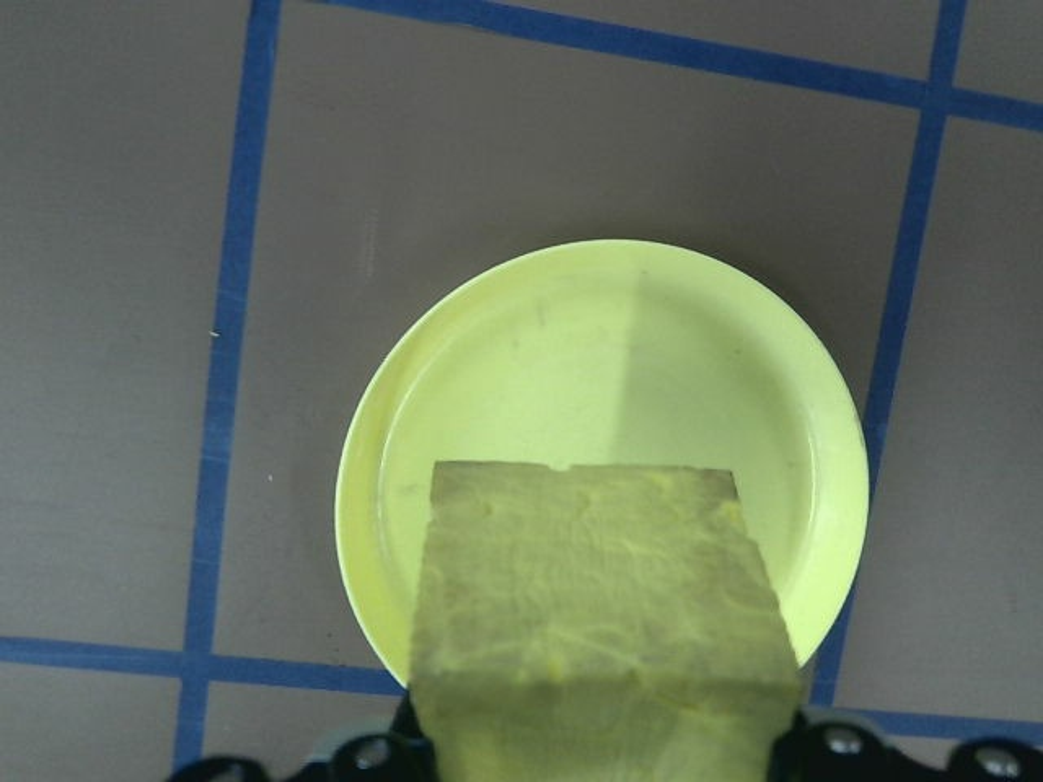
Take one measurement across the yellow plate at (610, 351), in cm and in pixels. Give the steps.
Physical span ≈ 18.3 cm
Edge pixels: (341, 468), (863, 443)
Span in pixels = √((863 − 341)² + (468 − 443)²) = 523 px
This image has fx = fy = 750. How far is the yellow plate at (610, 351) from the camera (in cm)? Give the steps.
Depth = focal length × physical span ÷ span in pixels = 750 × 18.3 ÷ 523 = 26.2 cm
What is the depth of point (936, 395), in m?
0.28
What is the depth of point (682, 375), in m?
0.27
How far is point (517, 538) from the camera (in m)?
0.13
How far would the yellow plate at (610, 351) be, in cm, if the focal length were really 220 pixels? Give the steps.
Depth = focal length × physical span ÷ span in pixels = 220 × 18.3 ÷ 523 = 7.7 cm
